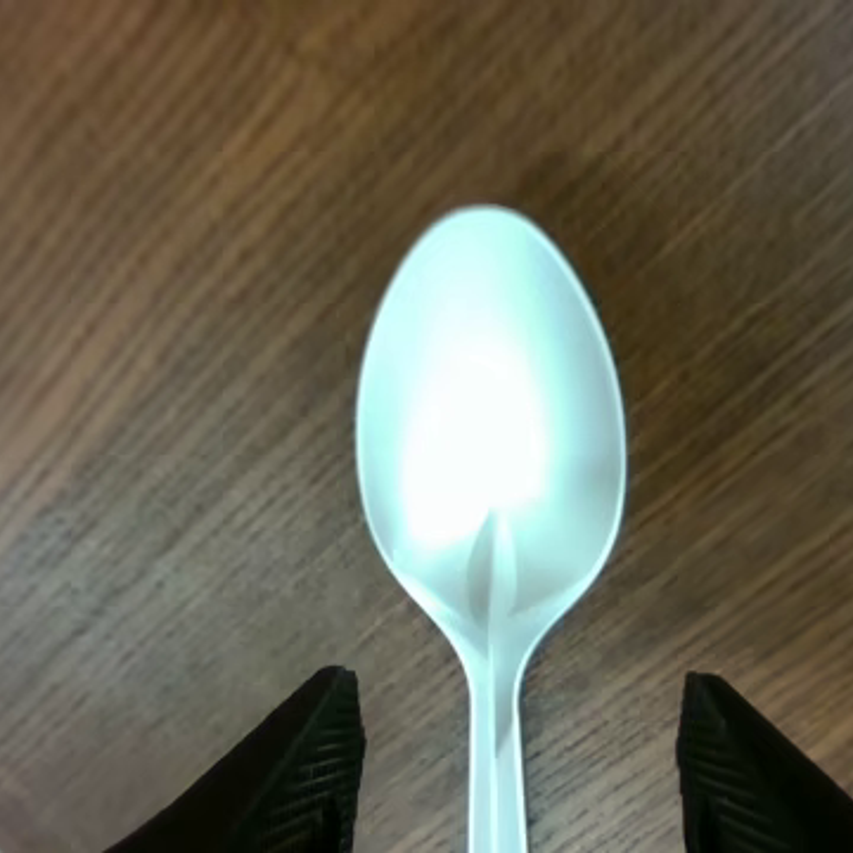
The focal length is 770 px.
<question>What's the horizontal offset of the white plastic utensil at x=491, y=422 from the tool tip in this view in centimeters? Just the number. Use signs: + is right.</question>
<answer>-0.4</answer>
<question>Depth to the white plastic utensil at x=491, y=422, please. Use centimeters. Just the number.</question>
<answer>11.0</answer>
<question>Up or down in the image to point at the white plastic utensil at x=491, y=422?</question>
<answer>up</answer>
